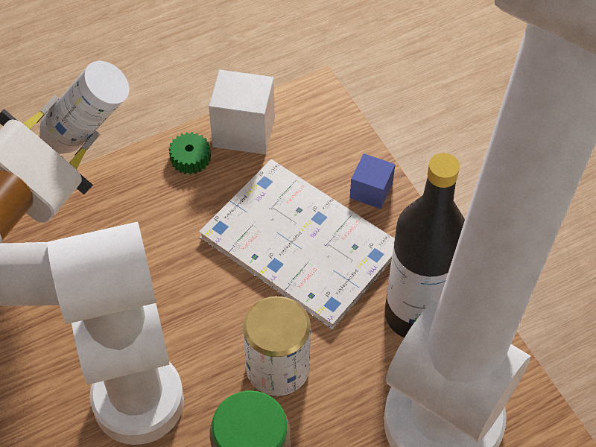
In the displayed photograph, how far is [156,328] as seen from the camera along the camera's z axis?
110.2 cm

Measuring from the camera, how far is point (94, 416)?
1.241m

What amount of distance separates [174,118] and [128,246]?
57.03 inches

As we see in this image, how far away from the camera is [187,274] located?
53.82 inches

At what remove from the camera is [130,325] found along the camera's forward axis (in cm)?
107.4

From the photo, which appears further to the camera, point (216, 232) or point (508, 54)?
point (508, 54)

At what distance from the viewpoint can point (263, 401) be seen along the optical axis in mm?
1127

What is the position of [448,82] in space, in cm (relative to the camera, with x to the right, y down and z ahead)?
(33.7, -31.7, 248.9)

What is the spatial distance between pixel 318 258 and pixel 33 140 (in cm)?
37.4

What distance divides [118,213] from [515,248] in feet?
2.097

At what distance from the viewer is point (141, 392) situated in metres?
1.186

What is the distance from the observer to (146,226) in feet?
4.610

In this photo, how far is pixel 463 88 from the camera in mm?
2480

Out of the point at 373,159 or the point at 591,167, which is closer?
the point at 373,159

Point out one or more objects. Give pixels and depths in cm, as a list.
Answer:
- book (300,242): 137.6 cm
- bottle (84,106): 121.8 cm

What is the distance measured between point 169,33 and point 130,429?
1507 mm

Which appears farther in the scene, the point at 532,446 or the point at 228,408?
the point at 532,446

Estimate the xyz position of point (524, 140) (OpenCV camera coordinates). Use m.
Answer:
(0.172, -0.063, 0.844)
